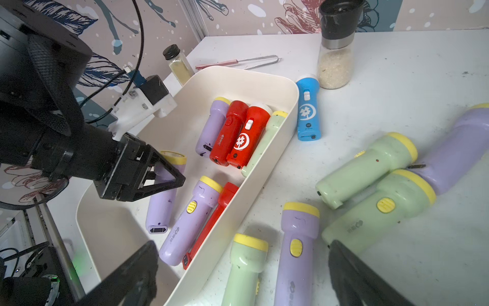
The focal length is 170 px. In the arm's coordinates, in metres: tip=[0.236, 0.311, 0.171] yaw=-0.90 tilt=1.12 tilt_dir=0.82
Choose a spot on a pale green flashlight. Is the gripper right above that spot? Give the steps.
Pale green flashlight: pixel (246, 265)
Going straight down, the gripper lands at: (276, 269)
Gap right in the image ≈ -0.033 m
Gap up in the image ≈ 0.003 m
Image right, in the arm's axes = (cos(yaw), sin(yaw)) = (cos(-0.90), sin(-0.90)) = (0.622, -0.783)
Image up, in the arm's axes = (-sin(yaw), cos(yaw)) = (0.783, 0.622)
Move = gap right · image right + gap up · image up = -0.033 · (0.622, -0.783) + 0.003 · (0.783, 0.622) = (-0.018, 0.028) m
New position = tip + move = (0.236, 0.311) + (-0.018, 0.028) = (0.218, 0.339) m
Length of the move = √((-0.018)² + 0.028²) = 0.033 m
Lined up (within 0.02 m)? 0.033 ≥ 0.02, so no
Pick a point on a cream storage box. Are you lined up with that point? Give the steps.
Cream storage box: pixel (265, 169)
Going straight down, the gripper lands at: (276, 269)
Gap right in the image ≈ -0.003 m
Gap up in the image ≈ 0.114 m
Image right, in the arm's axes = (cos(yaw), sin(yaw)) = (cos(-0.90), sin(-0.90)) = (0.622, -0.783)
Image up, in the arm's axes = (-sin(yaw), cos(yaw)) = (0.783, 0.622)
Move = gap right · image right + gap up · image up = -0.003 · (0.622, -0.783) + 0.114 · (0.783, 0.622) = (0.087, 0.073) m
New position = tip + move = (0.236, 0.311) + (0.087, 0.073) = (0.323, 0.384) m
Length of the move = √(0.087² + 0.073²) = 0.114 m
Lined up (within 0.02 m)? 0.114 ≥ 0.02, so no
